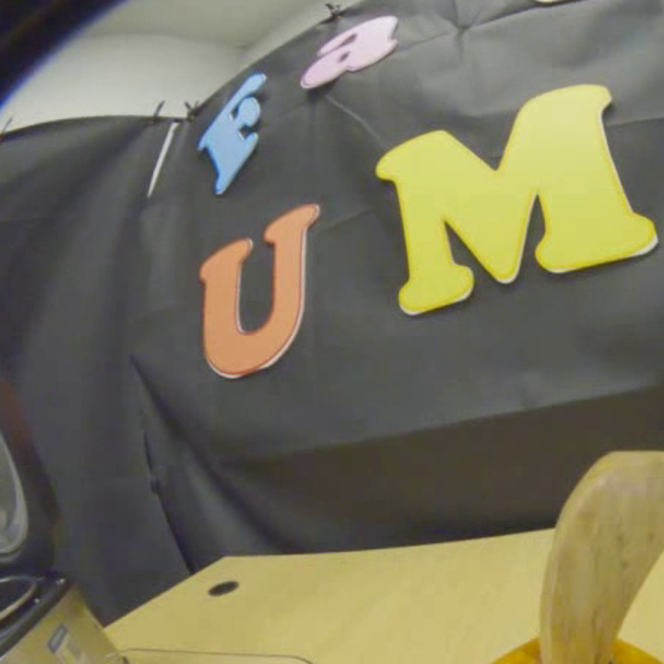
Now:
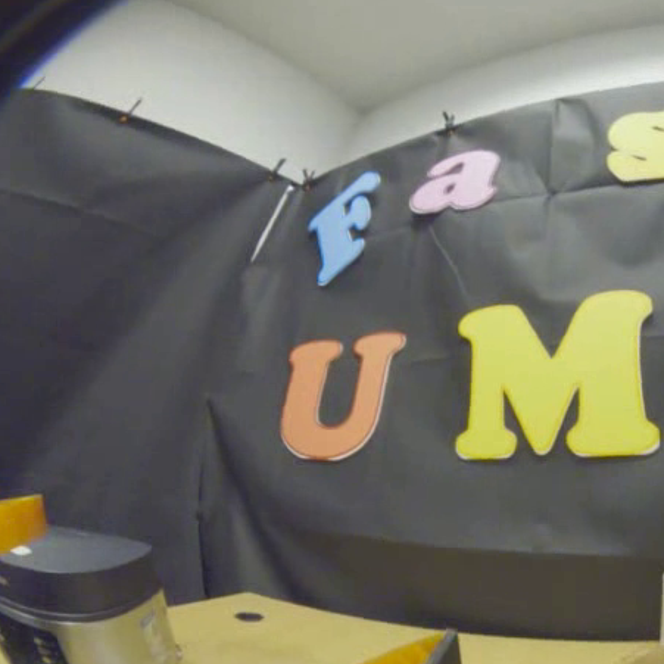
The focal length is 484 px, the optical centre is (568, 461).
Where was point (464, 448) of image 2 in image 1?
[411, 301]
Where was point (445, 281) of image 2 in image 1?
[353, 135]
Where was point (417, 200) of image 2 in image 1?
[308, 78]
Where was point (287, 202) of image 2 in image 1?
[174, 137]
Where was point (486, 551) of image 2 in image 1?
[469, 421]
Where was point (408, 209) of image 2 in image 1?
[300, 89]
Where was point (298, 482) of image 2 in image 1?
[236, 407]
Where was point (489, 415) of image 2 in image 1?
[433, 254]
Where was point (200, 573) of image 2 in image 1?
[178, 551]
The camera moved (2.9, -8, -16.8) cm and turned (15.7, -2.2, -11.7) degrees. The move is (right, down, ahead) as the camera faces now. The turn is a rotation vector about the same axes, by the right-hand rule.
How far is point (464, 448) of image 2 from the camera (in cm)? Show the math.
Match in image 1: (411, 301)
Lens distortion: too large to triangulate
Estimated depth ≈ 81.4 cm
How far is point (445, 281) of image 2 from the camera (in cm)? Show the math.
Match in image 1: (353, 135)
Lens distortion: too large to triangulate
Estimated depth ≈ 90.3 cm
